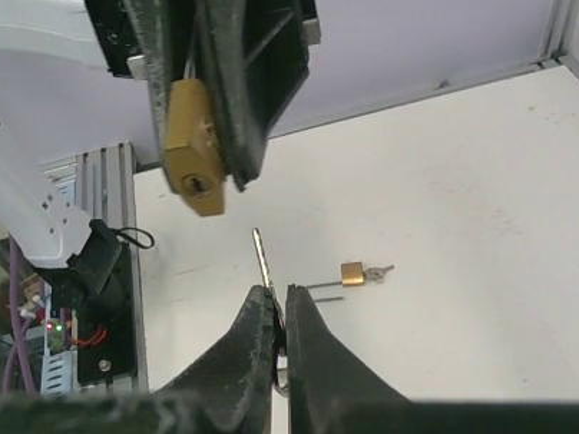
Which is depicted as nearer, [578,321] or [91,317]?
[578,321]

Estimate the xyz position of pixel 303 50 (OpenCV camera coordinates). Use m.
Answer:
(0.005, -0.062, 0.211)

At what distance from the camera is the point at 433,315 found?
0.64 meters

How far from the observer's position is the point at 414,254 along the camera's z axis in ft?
2.28

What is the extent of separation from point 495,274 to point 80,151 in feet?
2.15

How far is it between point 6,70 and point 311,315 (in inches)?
31.23

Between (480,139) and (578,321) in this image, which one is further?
(480,139)

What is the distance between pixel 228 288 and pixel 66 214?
218mm

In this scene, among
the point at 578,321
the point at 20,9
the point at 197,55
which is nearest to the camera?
the point at 197,55

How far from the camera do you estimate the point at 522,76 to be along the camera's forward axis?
884mm

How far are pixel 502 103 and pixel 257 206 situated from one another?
0.41 meters

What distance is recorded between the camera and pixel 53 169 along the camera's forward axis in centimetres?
88.7

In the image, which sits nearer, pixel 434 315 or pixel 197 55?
pixel 197 55

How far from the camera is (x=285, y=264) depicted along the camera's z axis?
710 mm

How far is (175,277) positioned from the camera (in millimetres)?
719

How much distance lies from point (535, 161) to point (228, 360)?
2.516 ft

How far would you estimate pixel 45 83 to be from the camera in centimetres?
79.8

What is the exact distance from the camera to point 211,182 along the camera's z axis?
0.496ft

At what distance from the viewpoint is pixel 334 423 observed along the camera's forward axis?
0.04 m

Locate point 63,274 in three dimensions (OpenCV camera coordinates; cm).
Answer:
(-24.0, 6.1, 58.8)

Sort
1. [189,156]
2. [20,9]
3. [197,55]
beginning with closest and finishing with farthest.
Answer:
[189,156], [197,55], [20,9]

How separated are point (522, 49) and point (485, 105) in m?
0.18

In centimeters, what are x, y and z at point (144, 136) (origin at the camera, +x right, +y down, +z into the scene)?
(-23.6, -13.0, 90.8)
